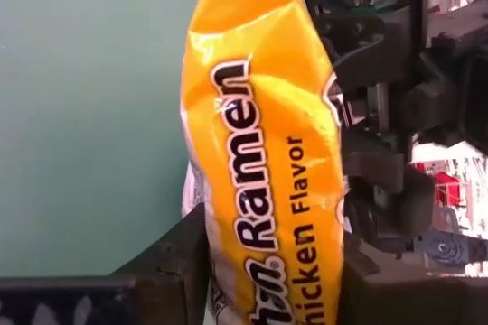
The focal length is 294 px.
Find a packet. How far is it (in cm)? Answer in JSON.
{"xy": [263, 163], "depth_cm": 6.2}
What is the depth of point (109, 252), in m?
0.103
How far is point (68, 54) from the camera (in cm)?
9.8
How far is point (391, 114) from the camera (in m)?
0.151
